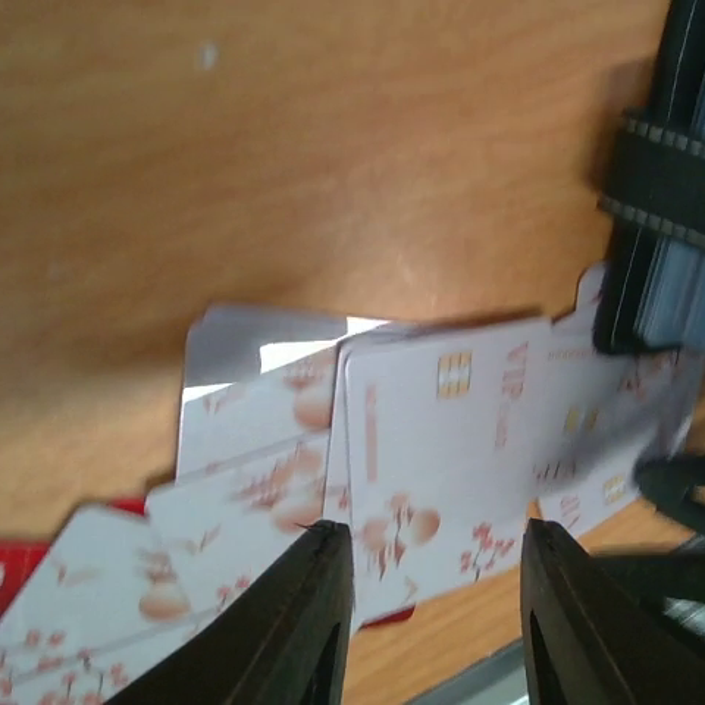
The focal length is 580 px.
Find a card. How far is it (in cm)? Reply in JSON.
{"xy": [223, 525], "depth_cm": 13.1}
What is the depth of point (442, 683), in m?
0.204
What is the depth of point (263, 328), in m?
0.116
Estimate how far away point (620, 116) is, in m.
0.131
